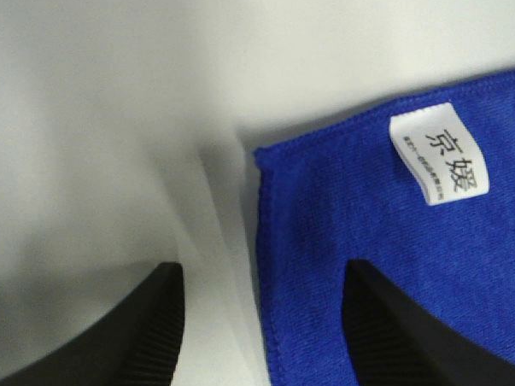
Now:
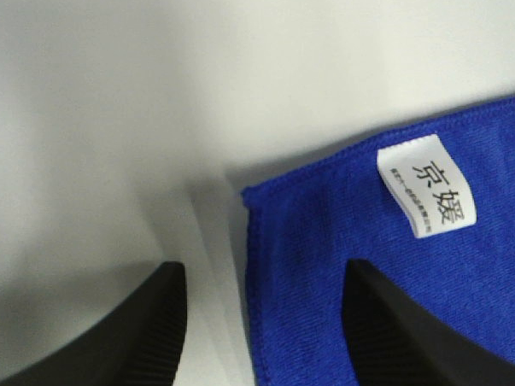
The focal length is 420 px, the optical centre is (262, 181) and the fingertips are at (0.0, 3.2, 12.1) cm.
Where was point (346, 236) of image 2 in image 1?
[356, 203]
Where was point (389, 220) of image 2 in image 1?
[400, 189]
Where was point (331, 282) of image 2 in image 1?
[341, 249]
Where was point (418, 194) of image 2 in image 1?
[430, 162]
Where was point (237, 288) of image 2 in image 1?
[247, 253]
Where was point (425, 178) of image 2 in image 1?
[438, 146]
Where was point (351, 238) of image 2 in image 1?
[362, 206]
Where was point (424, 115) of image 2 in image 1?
[438, 83]
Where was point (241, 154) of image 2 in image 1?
[252, 117]
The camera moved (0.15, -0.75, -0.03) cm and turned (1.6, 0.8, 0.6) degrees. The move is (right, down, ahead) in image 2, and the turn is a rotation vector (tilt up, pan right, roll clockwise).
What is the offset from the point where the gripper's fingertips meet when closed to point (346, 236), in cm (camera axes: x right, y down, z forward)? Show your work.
Match in image 1: (356, 203)
Lens distortion: small
With the camera's turn undone = (356, 203) rotated by (-1.6, -0.8, -0.6) degrees = (350, 214)
Parallax in y = 214 - 236 = -22 px
Pixels from centre = 214 - 181 = 33 px
Depth = (focal length × move down - pixels from centre × move ahead) / parallax = (420 × (-0.75) - 33 × (-0.03)) / (-22) = (-315 - (-0.99)) / (-22) = -314.01 / (-22) = 14.3 cm
Right of the camera = (x - centre x) × depth / focal length = (346 - 262) × 14.3 / 420 = 2.9 cm
Down from the camera = (y - centre y) × depth / focal length = (236 - 181) × 14.3 / 420 = 1.9 cm
Offset = (right, down, depth) - fingertips = (2.9, 1.9, 14.3) - (0.0, 3.2, 12.1) = (2.9, -1.3, 2.2) cm
Is that point where the fingertips would close? no
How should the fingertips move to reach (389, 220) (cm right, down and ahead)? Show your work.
Match in image 1: (400, 189)
Lens distortion: small
With the camera's turn undone = (400, 189) rotated by (-1.6, -0.8, -0.6) degrees = (394, 199)
Parallax in y = 199 - 220 = -21 px
Pixels from centre = 199 - 181 = 18 px
Depth = (focal length × move down - pixels from centre × move ahead) / parallax = (420 × (-0.75) - 18 × (-0.03)) / (-21) = (-315 - (-0.54)) / (-21) = -314.46 / (-21) = 15.0 cm
Right of the camera = (x - centre x) × depth / focal length = (389 - 262) × 15.0 / 420 = 4.5 cm
Down from the camera = (y - centre y) × depth / focal length = (220 - 181) × 15.0 / 420 = 1.4 cm
Offset = (right, down, depth) - fingertips = (4.5, 1.4, 15.0) - (0.0, 3.2, 12.1) = (4.5, -1.8, 2.9) cm
Is that point where the fingertips would close? no
